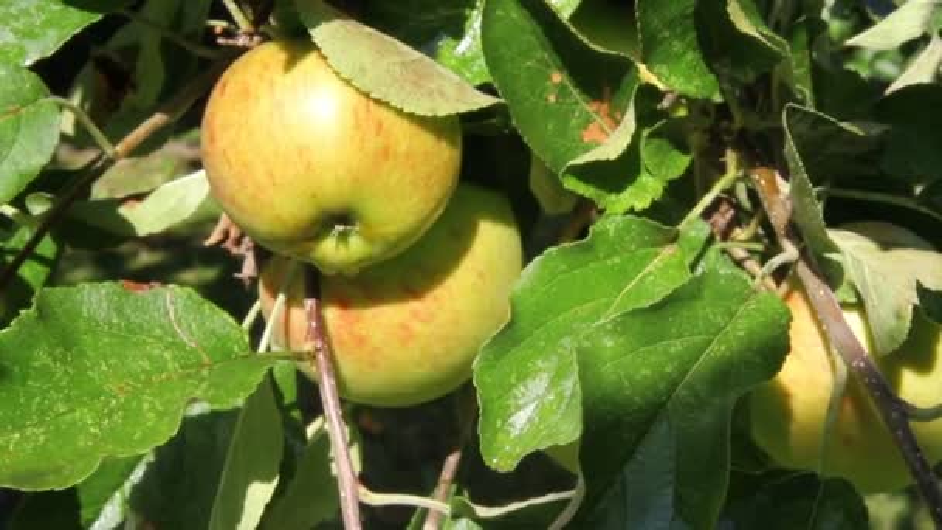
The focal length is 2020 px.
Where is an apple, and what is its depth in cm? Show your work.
Location: (411, 306)
Edges: (302, 368), (519, 244)
Size in pixels = √((519 − 302)² + (368 − 244)²) = 250 px
Real size ≈ 7.1 cm
Distance = focal length × real size ÷ size in pixels = 2020 × 7.1 ÷ 250 = 57.4 cm
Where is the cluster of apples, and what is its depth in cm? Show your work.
Location: (360, 222)
Edges: (239, 61), (468, 377)
Size in pixels = √((468 − 239)² + (377 − 61)²) = 390 px
Real size ≈ 10.5 cm
Distance = focal length × real size ÷ size in pixels = 2020 × 10.5 ÷ 390 = 54.4 cm
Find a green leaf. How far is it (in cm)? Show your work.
Location: (558, 323)
Edges: (481, 447), (645, 220)
Size in pixels = √((645 − 481)² + (447 − 220)²) = 280 px
Real size ≈ 7.3 cm
Distance = focal length × real size ÷ size in pixels = 2020 × 7.3 ÷ 280 = 52.7 cm
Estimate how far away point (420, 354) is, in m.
0.58
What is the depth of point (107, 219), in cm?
62.6
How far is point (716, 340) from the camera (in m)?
0.52
